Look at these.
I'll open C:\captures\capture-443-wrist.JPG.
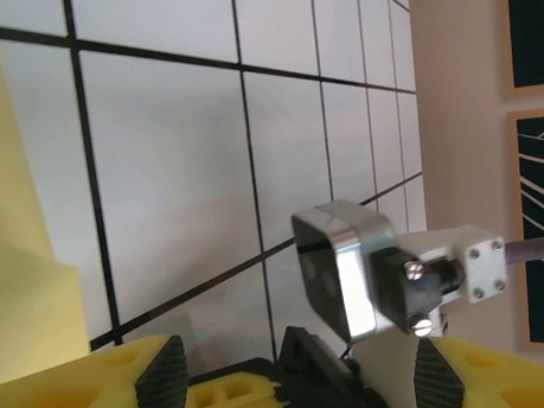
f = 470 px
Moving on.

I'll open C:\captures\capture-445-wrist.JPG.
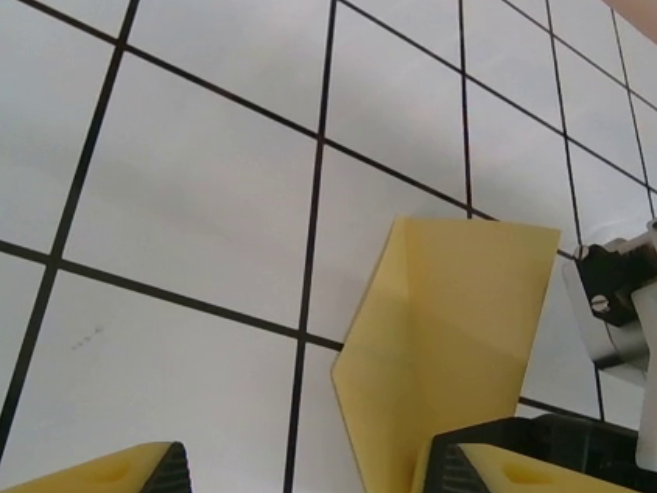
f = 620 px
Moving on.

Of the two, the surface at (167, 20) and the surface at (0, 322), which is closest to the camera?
The surface at (0, 322)
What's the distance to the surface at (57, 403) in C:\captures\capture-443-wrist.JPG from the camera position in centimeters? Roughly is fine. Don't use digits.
Seven centimetres
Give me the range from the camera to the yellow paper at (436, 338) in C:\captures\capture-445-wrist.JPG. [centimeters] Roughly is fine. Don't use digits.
Twenty-eight centimetres
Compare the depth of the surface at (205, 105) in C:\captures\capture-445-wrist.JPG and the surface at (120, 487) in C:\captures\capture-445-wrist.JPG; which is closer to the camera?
The surface at (120, 487) in C:\captures\capture-445-wrist.JPG
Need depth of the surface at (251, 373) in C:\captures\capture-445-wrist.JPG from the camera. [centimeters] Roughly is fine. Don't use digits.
Twenty-three centimetres
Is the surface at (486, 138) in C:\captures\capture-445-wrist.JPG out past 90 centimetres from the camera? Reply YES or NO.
NO
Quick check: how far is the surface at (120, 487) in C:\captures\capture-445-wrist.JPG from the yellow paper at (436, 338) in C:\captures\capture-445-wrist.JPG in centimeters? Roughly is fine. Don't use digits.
Twenty-two centimetres
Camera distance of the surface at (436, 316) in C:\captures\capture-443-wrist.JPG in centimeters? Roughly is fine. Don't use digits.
Fifteen centimetres
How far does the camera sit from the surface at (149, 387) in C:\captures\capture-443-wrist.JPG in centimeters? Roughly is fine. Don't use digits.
Eight centimetres
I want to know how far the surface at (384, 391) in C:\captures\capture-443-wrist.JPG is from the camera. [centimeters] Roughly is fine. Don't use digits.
Seventeen centimetres
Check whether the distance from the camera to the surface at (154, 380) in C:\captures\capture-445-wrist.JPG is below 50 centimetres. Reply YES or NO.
YES
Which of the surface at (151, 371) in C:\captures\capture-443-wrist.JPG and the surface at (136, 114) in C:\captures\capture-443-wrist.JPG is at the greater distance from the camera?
The surface at (136, 114) in C:\captures\capture-443-wrist.JPG
